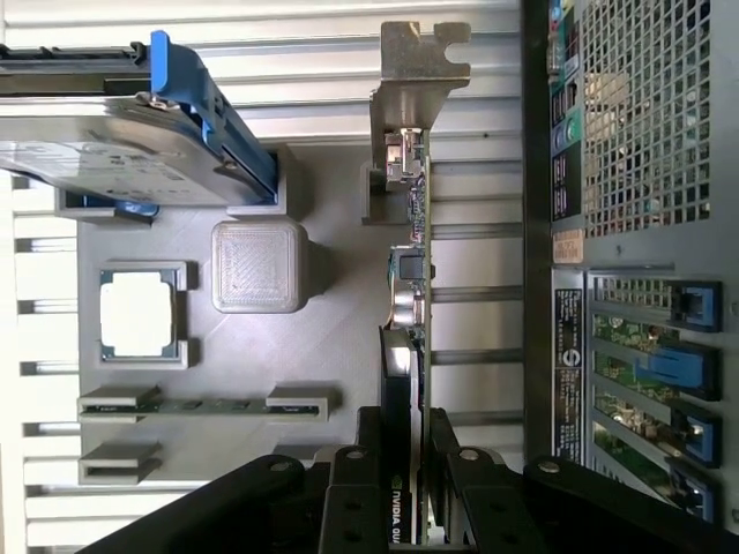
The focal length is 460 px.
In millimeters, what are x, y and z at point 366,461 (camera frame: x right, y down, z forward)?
(-1, 44, 111)

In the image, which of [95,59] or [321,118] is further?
[321,118]

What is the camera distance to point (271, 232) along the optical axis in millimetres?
141

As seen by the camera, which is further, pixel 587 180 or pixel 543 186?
pixel 543 186

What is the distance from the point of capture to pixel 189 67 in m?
0.13

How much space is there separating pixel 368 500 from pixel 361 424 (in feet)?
0.17

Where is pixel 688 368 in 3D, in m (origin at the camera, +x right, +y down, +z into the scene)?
(0.101, 0.027, 0.142)

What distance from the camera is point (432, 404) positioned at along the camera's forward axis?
28.7 cm

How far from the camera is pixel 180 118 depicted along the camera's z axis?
141 mm

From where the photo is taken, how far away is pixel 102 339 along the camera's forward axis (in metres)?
0.27

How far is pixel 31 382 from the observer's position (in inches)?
11.37

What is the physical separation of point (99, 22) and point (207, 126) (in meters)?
0.21

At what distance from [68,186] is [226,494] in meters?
0.20

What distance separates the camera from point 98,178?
20.5 cm

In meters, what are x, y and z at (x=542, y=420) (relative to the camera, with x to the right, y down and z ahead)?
(0.102, 0.082, 0.268)

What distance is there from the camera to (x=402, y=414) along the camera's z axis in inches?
5.67

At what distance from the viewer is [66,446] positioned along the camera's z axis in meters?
0.29

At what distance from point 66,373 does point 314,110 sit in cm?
23.0

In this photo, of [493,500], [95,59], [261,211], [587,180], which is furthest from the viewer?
[261,211]

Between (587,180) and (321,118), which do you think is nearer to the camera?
(587,180)

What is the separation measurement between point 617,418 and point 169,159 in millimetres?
239

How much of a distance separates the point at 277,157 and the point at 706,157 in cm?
18.6

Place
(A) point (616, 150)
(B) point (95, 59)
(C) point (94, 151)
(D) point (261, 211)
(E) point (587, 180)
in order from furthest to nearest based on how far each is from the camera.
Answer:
(D) point (261, 211) → (E) point (587, 180) → (A) point (616, 150) → (C) point (94, 151) → (B) point (95, 59)
